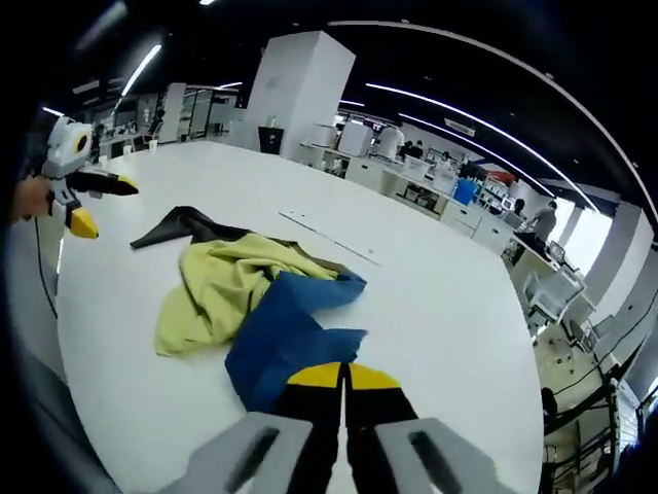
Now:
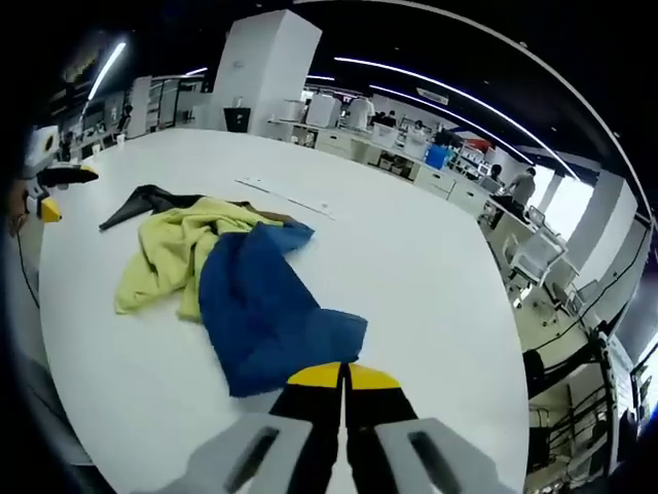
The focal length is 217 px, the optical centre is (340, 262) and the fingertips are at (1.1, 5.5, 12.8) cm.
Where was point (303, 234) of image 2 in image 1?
[357, 286]
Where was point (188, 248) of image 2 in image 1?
[246, 297]
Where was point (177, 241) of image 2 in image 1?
[232, 286]
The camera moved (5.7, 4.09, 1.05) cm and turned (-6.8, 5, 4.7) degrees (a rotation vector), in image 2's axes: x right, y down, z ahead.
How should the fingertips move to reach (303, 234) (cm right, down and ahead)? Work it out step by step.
Same point in image 1: (357, 286)
Lens distortion: small
Corrected for the turn = (357, 286) rotated by (6.8, -5, -4.7) degrees = (339, 259)
Parallax in x = 339 - 303 = 36 px
Pixels from centre = 339 - 340 = -1 px
Depth = (focal length × move right - pixels from centre × move ahead) / parallax = (217 × 5.7 - (-1) × 1.05) / 36 = (1236.9 - (-1.05)) / 36 = 1237.95 / 36 = 34.4 cm
Right of the camera ≈ -5.9 cm
Down from the camera ≈ -4.6 cm
From the fingertips = (right, down, depth) - fingertips = (-5.9, -4.6, 34.4) - (1.1, 5.5, 12.8) = (-7.0, -10.1, 21.6) cm
Between the fingers? no
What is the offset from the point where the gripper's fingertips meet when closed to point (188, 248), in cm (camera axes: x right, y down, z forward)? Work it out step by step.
Same point in image 1: (246, 297)
Lens distortion: too large to triangulate
Estimated depth ≈ 21.7 cm
Right of the camera ≈ -18.5 cm
Down from the camera ≈ -1.8 cm
From the fingertips = (right, down, depth) - fingertips = (-18.5, -1.8, 21.7) - (1.1, 5.5, 12.8) = (-19.6, -7.3, 8.9) cm
Between the fingers? no
